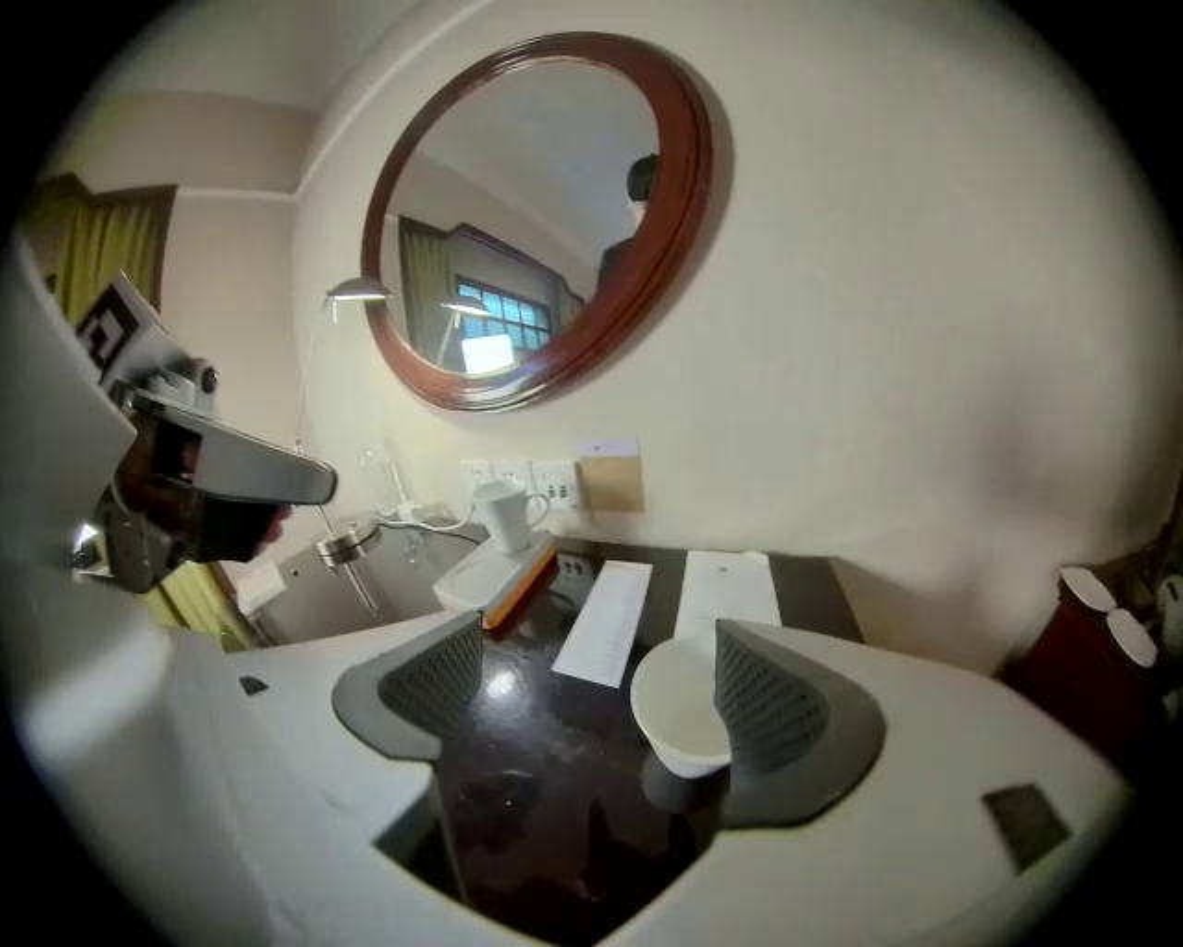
- Measure the width of the white cup located at 500,502 from the image.
a: 5.7 cm b: 3.1 cm c: 19.3 cm d: 10.5 cm
- d
- What's the range from the camera to the white cup located at 500,502?
a: 36.1 cm b: 74.4 cm c: 153.4 cm d: 17.5 cm
- a
